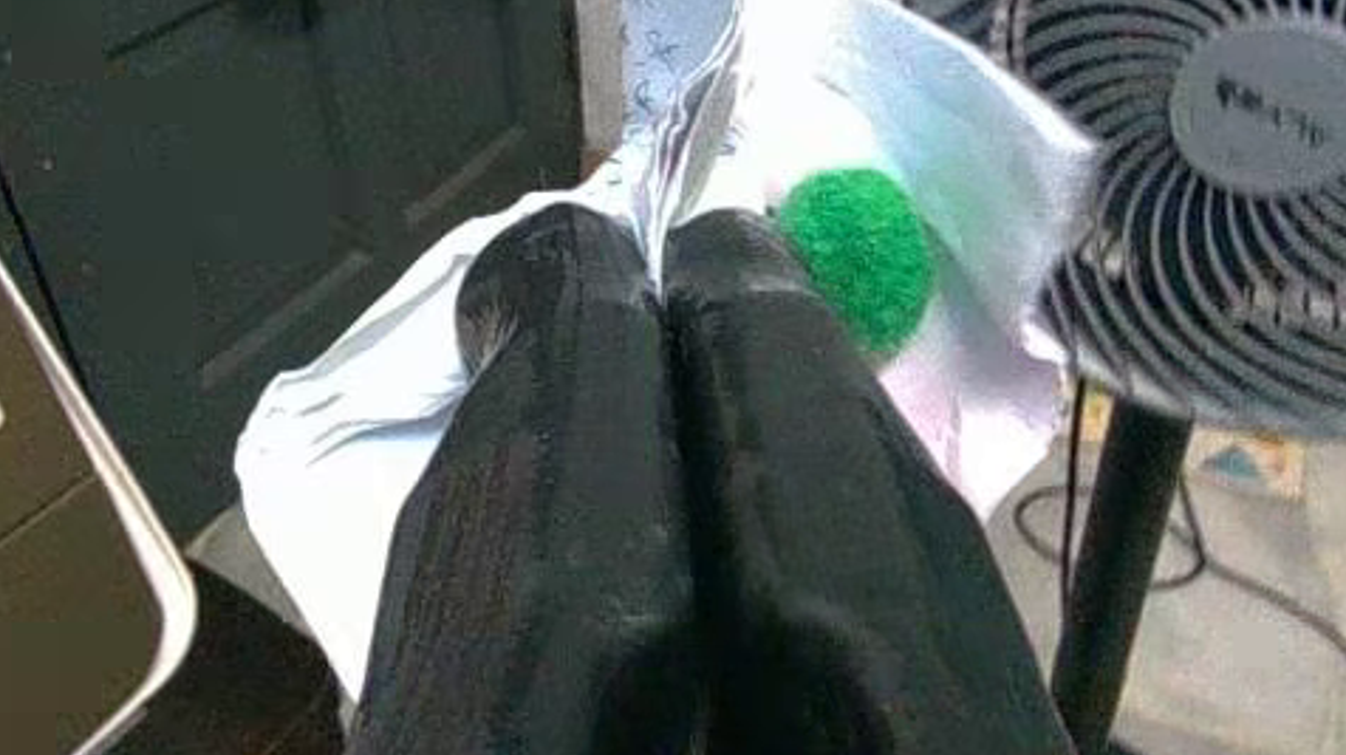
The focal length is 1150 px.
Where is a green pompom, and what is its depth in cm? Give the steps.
Position in the image: (852, 227)
Opposite edges: (818, 173), (918, 327)
Apparent size = √((918 − 818)² + (327 − 173)²) = 184 px
Physical size ≈ 1.9 cm
Distance from the camera = focal length × physical size ÷ apparent size = 1150 × 1.9 ÷ 184 = 11.9 cm
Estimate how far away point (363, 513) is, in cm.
11.4
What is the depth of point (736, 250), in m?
0.097
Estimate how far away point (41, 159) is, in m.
0.935
